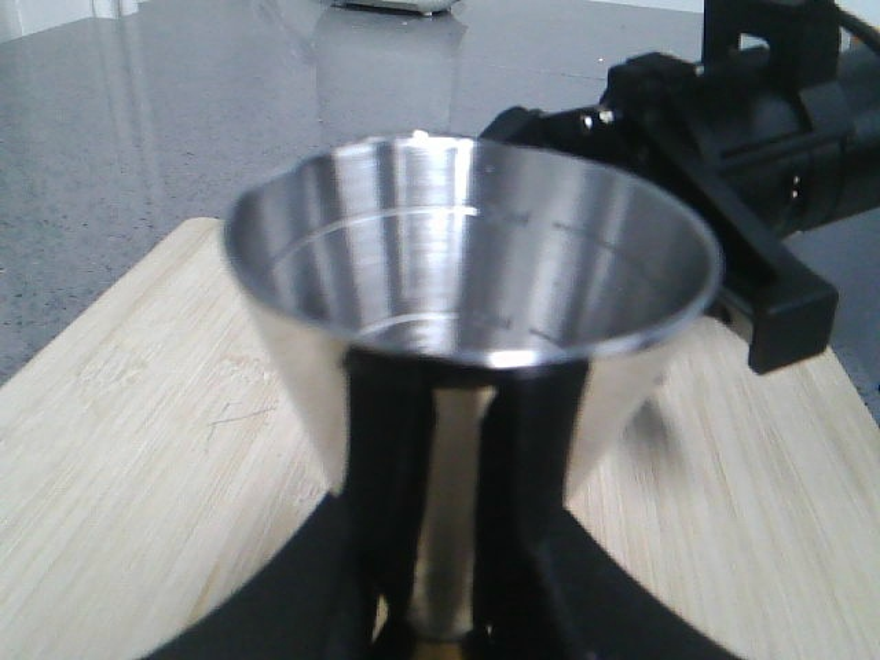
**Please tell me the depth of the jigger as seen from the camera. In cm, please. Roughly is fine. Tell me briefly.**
Close to 9cm.

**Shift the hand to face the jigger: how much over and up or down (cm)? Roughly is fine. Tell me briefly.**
Shift 0cm right and 4cm up.

